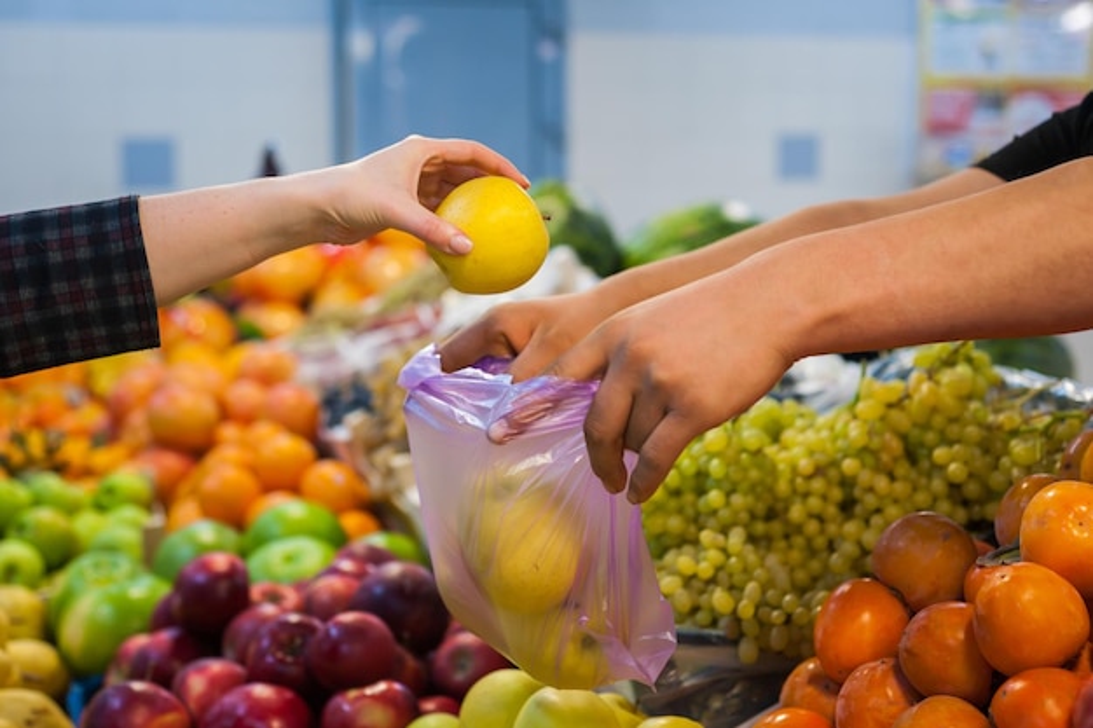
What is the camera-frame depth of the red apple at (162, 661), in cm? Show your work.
Edge pixels: (130, 679), (185, 630)
Real size parallel to the image plane ≈ 10.2 cm
Apparent size = √((185 − 130)² + (679 − 630)²) = 74 px
Focal length ≈ 1250 px
Distance = focal length × real size / apparent size = 1250 × 10.2 / 74 = 172.3 cm
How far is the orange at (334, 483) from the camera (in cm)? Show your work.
Edge pixels: (298, 487), (367, 487)
Real size parallel to the image plane ≈ 13.9 cm
Apparent size = 367 − 298 = 69 px
Distance = focal length × real size / apparent size = 1250 × 13.9 / 69 = 251.8 cm
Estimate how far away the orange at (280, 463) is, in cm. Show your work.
Edge pixels: (252, 459), (316, 459)
Real size parallel to the image plane ≈ 13.3 cm
Apparent size = 316 − 252 = 64 px
Distance = focal length × real size / apparent size = 1250 × 13.3 / 64 = 259.8 cm
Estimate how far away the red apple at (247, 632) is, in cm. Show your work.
Edge pixels: (268, 602), (225, 657)
Real size parallel to the image plane ≈ 9.3 cm
Apparent size = √((268 − 225)² + (657 − 602)²) = 70 px
Distance = focal length × real size / apparent size = 1250 × 9.3 / 70 = 166.1 cm
